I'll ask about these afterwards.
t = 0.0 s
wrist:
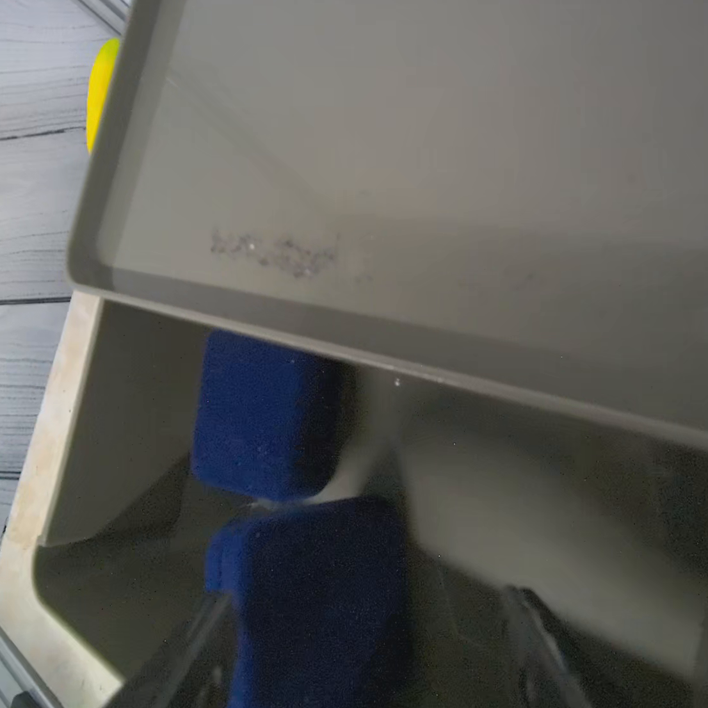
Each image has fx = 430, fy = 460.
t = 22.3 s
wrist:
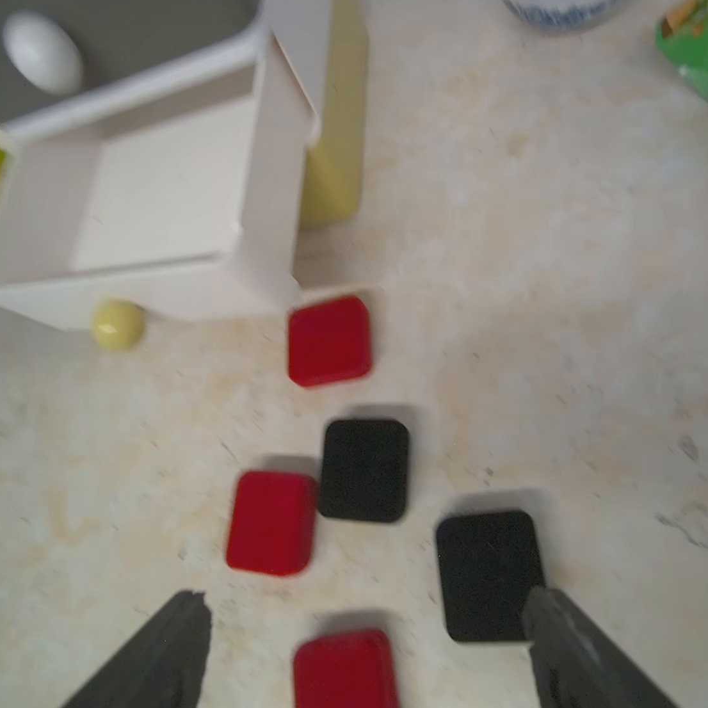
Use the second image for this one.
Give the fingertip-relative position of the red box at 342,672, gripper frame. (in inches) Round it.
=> 1 inch left, then 6 inches down, then 3 inches forward
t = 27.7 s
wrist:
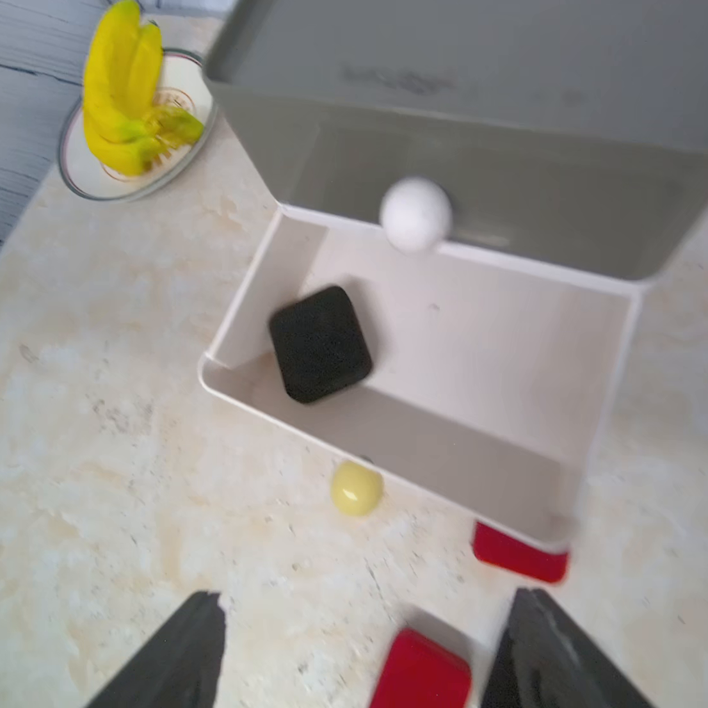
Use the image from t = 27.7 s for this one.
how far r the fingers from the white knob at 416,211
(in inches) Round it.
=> 5 inches
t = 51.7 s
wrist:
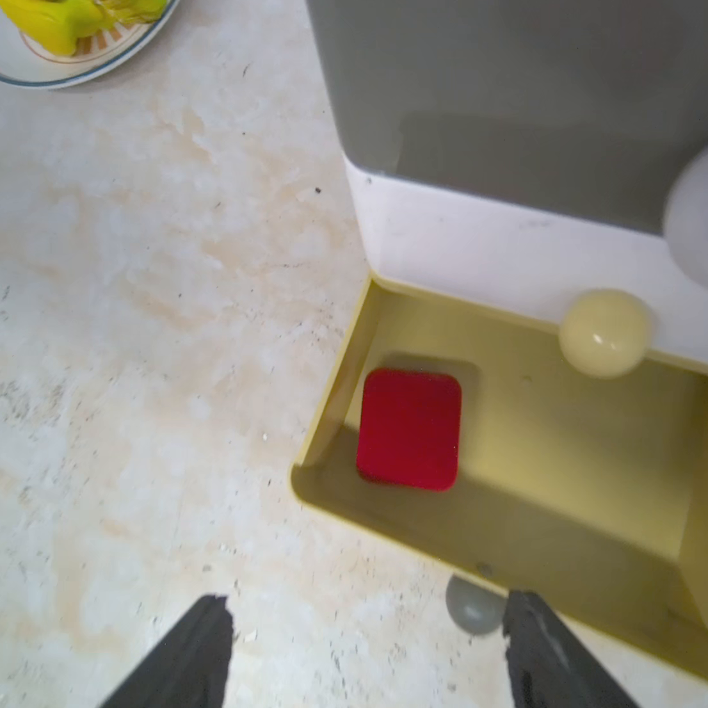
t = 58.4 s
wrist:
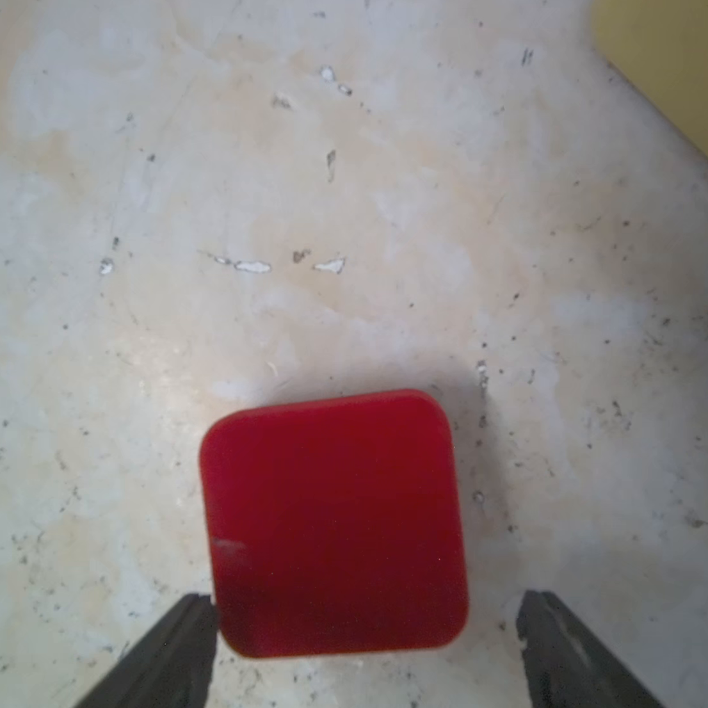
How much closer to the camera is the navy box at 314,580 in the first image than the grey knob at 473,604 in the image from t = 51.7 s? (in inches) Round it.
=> 4 inches
